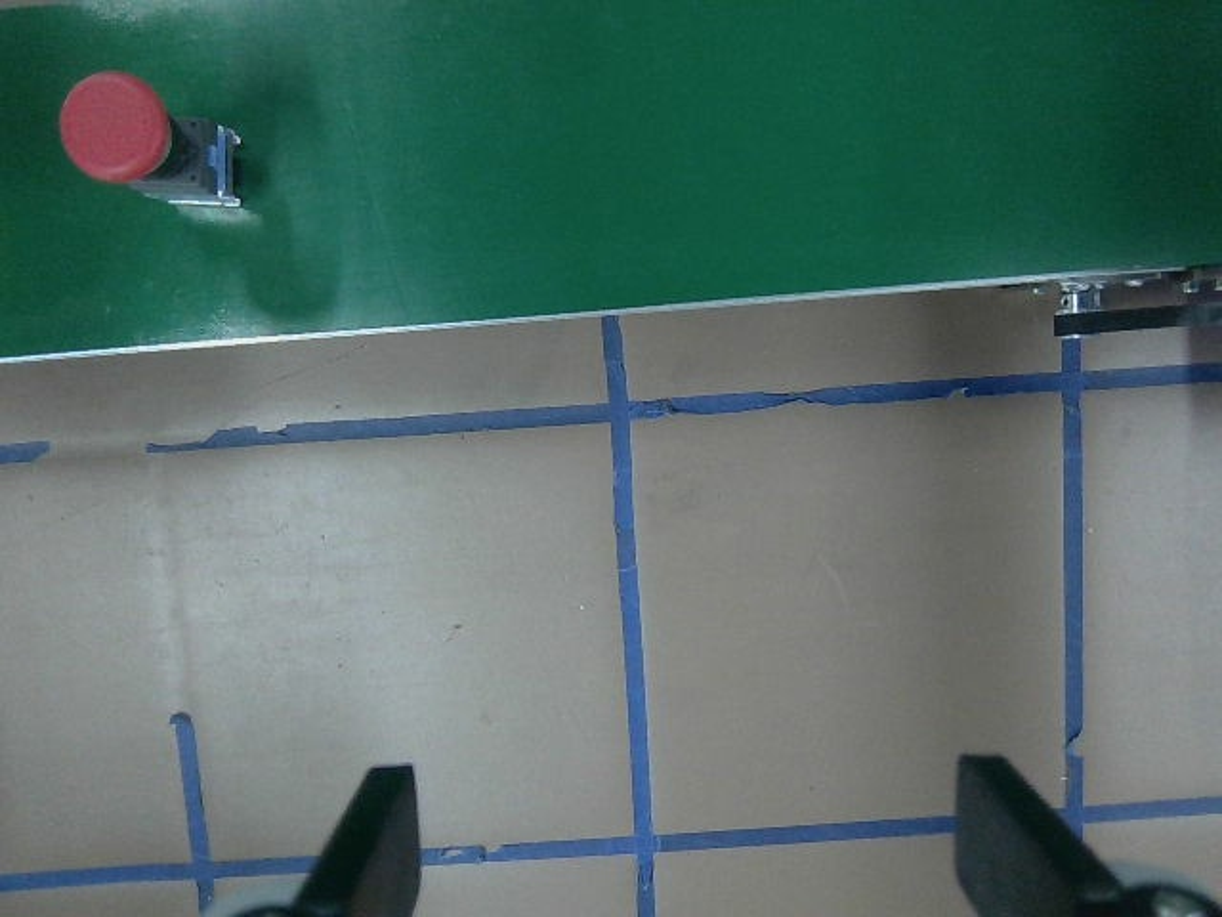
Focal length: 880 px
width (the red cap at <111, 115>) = 37 mm
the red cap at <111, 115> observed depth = 299 mm
